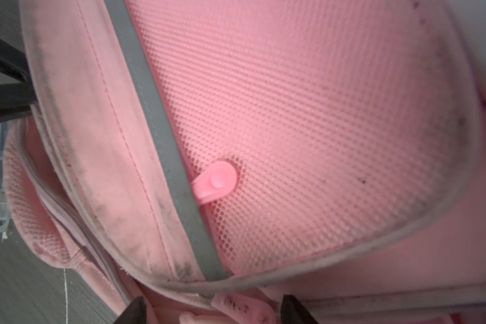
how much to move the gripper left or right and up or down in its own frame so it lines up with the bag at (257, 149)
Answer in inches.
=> You'd move 0.7 in to the right and 2.5 in up.
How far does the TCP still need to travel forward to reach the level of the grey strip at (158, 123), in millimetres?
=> Still 32 mm.
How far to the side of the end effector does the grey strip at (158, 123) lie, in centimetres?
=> Something like 2.4 cm to the left.
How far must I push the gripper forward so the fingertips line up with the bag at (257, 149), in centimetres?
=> The bag at (257, 149) is 1.6 cm ahead.
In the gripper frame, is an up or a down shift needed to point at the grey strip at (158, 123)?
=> Go up.
